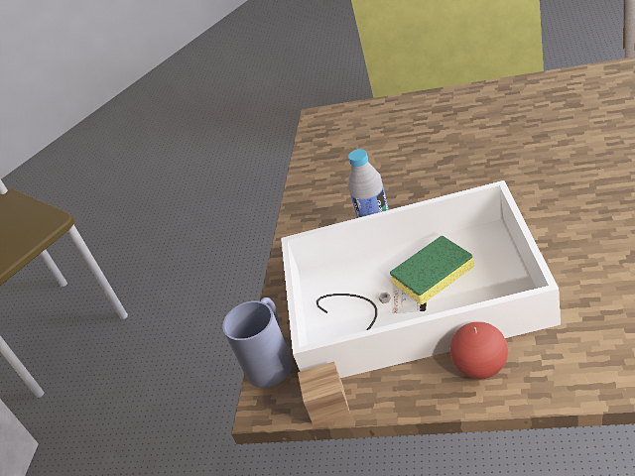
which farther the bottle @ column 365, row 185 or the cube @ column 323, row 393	the bottle
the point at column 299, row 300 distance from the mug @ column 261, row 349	0.15 metres
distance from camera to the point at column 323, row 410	1.05 metres
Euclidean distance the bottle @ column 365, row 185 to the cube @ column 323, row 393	0.37 metres
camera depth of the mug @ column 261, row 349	1.09 metres
